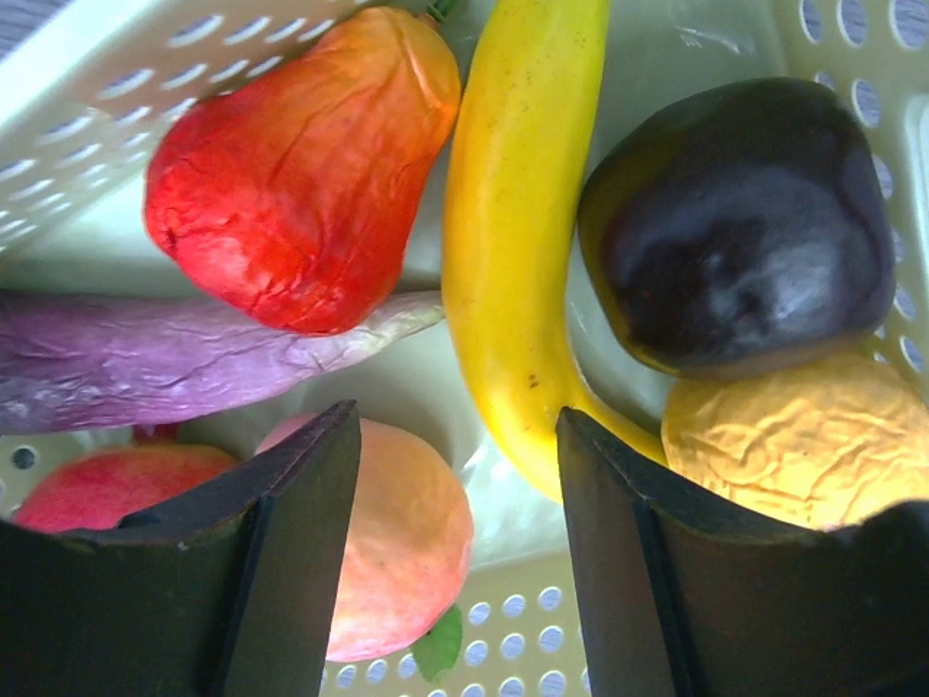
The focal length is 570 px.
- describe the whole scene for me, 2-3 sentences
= A pale plastic basket with perforated sides holds an assortment of fruit and vegetable shapes, including a yellow banana, a long purple item, a wrinkled red-orange one and a rounded dark purple one. A peach-colored round fruit and parts of a red and a tan item are lower in the view. Two black gripper fingers reach in from the bottom edge.
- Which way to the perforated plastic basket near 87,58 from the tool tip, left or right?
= left
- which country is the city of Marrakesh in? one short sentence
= Marrakesh is in Morocco.
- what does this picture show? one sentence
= A close view from above of colorful fruits and vegetables, possibly artificial, in a light plastic basket with a black gripper in front.
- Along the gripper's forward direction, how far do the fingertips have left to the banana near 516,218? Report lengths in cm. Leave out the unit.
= 1.6
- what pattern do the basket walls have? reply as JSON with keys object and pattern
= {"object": "basket walls", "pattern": "rows of small holes"}
